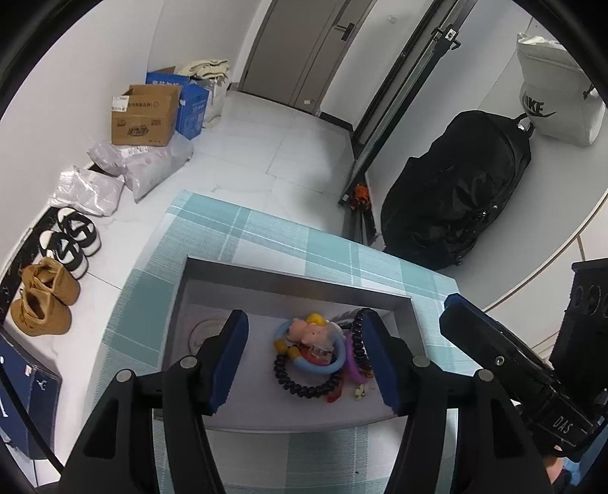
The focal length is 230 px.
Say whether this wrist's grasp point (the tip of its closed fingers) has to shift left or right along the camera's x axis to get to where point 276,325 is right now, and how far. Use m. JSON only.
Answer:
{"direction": "left", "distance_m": 0.022}

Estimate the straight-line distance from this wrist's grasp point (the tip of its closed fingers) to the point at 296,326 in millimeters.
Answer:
51

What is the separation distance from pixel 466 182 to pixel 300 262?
36.9 cm

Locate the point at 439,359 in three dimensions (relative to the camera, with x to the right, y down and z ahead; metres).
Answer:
(0.166, 0.122, 0.231)

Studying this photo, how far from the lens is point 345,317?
7.59 inches

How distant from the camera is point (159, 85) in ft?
1.947

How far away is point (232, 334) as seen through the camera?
93 mm

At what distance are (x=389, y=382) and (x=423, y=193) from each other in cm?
50.2

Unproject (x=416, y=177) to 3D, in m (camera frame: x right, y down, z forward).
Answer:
(0.281, -0.202, 0.507)

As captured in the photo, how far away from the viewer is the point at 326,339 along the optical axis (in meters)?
0.170

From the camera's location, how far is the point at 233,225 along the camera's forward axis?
240 millimetres

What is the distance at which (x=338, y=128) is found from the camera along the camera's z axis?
2000 mm

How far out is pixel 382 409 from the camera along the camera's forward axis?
0.170m

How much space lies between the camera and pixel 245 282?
15.2 centimetres

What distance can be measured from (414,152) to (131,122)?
114.8 centimetres

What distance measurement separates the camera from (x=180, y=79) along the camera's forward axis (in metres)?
0.690

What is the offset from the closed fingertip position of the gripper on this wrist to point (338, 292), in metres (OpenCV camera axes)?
(0.026, -0.010, 0.039)

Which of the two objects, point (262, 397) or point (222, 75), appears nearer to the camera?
point (262, 397)

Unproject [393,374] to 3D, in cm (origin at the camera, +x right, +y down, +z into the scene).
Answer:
(3.2, 4.1, 7.1)

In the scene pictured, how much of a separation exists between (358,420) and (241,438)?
3.64 inches

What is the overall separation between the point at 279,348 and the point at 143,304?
11.3cm

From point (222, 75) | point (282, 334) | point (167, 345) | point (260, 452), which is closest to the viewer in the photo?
point (167, 345)

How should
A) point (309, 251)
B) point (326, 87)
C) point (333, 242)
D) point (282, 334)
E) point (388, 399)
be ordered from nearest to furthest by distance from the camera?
point (388, 399) < point (282, 334) < point (309, 251) < point (333, 242) < point (326, 87)

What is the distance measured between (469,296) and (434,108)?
81.4cm

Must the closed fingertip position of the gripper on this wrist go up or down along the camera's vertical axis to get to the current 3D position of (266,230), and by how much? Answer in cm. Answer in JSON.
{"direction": "up", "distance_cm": 6.6}

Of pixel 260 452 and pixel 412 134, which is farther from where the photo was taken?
pixel 412 134

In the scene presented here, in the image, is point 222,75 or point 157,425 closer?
point 157,425
